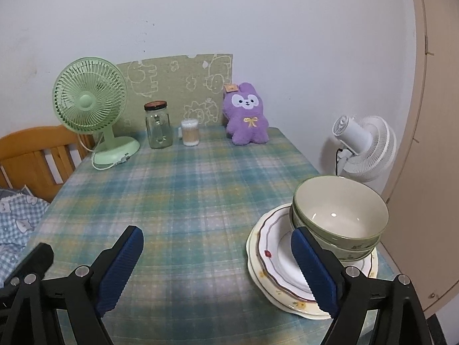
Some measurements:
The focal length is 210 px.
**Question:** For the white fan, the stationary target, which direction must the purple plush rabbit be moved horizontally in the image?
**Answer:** Right

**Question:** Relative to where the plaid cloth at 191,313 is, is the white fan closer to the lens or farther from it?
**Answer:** Farther

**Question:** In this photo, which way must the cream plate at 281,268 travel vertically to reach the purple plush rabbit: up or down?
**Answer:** Up

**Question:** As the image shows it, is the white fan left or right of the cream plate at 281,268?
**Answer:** Right

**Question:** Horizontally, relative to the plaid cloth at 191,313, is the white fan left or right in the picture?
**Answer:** Right

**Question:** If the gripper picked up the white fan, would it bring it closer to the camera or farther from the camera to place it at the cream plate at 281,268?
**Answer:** Closer

